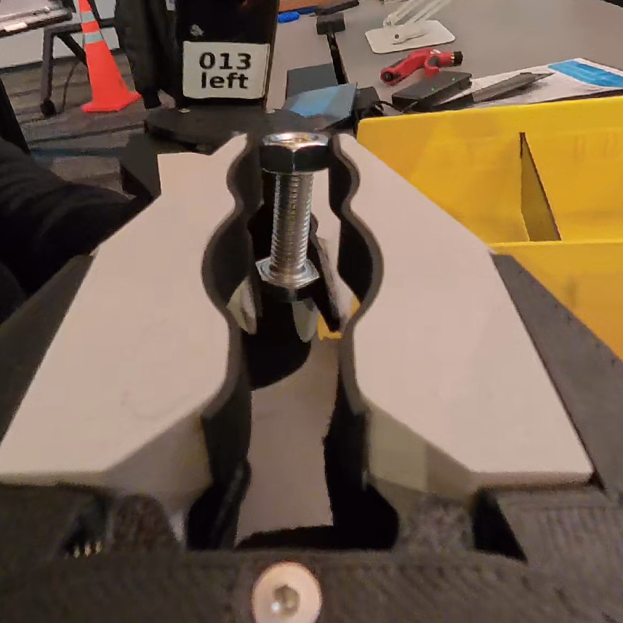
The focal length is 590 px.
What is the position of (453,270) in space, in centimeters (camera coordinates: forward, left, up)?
(9.3, -2.2, 0.7)

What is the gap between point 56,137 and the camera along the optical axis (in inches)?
125.01

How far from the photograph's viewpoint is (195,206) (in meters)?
0.103

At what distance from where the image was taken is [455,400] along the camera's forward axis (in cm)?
7.5

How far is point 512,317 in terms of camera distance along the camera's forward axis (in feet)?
0.281

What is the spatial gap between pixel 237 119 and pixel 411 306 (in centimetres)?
19.4

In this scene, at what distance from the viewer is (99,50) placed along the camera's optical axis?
10.712 feet

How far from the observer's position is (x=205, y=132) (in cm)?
23.1

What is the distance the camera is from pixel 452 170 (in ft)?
1.659

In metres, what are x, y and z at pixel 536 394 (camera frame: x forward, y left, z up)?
(0.076, -0.027, -0.009)

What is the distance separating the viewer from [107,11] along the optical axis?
3.606m

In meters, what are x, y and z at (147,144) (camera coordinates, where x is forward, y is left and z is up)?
(0.229, 0.067, 0.070)

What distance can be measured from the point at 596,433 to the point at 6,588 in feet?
0.204

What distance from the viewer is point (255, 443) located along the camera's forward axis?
14.72 inches
